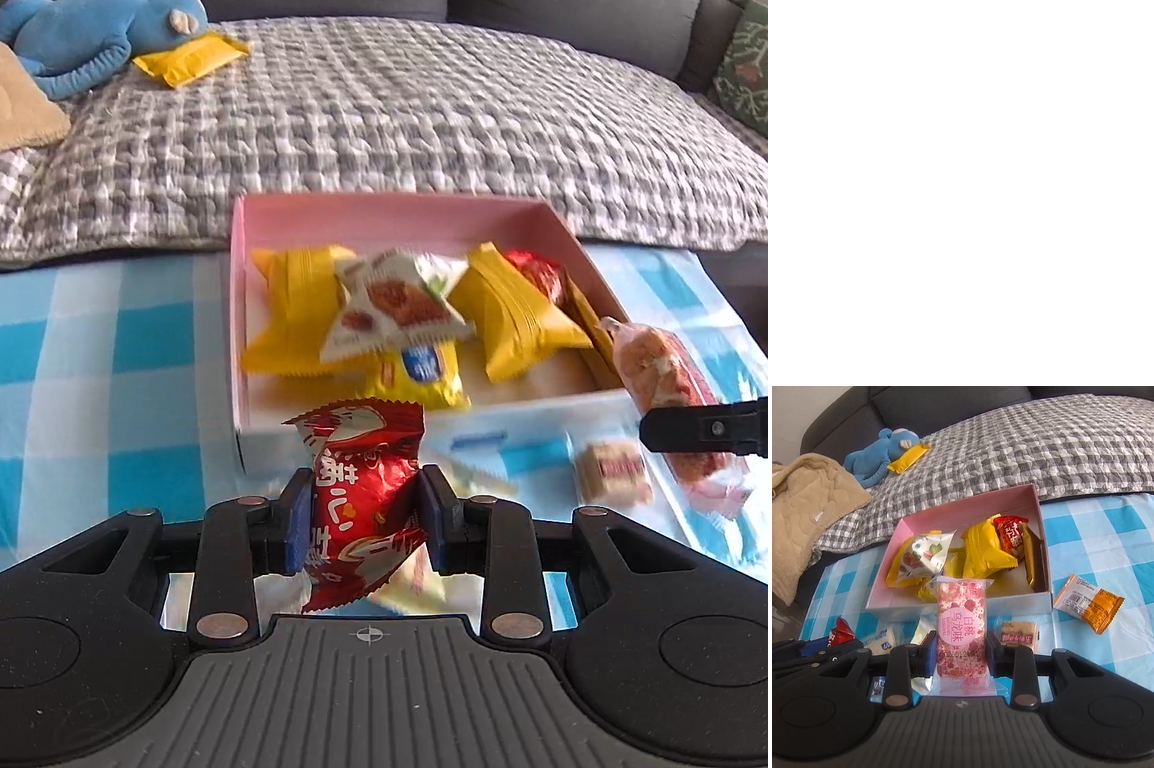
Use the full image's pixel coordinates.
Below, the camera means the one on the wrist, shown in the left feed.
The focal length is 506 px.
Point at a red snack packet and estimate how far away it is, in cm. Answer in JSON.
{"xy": [364, 498], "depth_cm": 13.1}
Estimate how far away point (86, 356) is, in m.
0.294
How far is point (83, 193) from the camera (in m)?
0.344
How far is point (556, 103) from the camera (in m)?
0.481
